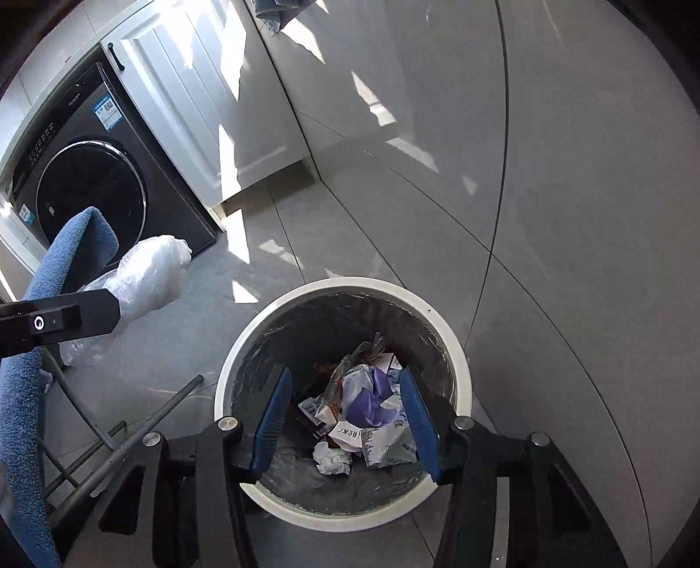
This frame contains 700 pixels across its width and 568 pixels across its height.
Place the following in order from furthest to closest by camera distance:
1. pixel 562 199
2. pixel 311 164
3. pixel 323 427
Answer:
pixel 311 164, pixel 323 427, pixel 562 199

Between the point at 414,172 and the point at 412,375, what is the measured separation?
249mm

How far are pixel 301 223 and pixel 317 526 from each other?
2.575ft

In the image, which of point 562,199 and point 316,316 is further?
point 316,316

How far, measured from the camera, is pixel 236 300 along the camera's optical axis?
0.71 meters

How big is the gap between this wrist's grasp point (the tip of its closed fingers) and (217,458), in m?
0.08

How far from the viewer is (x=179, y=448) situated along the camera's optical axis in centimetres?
6.4

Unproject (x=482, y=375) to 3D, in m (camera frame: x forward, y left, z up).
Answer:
(0.367, -0.210, -0.110)

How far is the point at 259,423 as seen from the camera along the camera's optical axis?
0.259 feet

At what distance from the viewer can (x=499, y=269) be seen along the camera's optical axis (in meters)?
0.21

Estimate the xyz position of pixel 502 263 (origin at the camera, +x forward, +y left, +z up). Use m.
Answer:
(0.208, -0.138, 0.036)

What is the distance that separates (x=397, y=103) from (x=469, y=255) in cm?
17.5

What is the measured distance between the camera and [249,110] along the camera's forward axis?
0.61m

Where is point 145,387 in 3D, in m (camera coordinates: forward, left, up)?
(0.635, 0.623, -0.259)

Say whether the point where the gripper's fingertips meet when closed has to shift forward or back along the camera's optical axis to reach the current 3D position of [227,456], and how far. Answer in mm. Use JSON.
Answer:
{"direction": "back", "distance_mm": 67}

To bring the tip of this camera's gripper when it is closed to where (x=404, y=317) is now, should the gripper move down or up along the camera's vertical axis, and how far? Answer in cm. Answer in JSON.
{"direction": "up", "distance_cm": 2.3}

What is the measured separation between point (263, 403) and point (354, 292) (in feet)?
0.70

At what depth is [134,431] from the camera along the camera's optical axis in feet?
1.84

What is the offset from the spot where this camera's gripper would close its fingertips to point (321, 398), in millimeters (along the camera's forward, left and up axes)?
(245, 36, -101)

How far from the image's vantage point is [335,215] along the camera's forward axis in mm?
784

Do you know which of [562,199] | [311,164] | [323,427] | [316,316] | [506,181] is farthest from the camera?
[311,164]

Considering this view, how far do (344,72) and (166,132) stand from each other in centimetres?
64.0

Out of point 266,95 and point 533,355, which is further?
point 266,95

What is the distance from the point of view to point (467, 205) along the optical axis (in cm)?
21.4

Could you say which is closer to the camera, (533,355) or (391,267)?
(533,355)

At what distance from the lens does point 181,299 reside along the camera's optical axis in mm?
780

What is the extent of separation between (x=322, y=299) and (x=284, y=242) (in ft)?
1.75
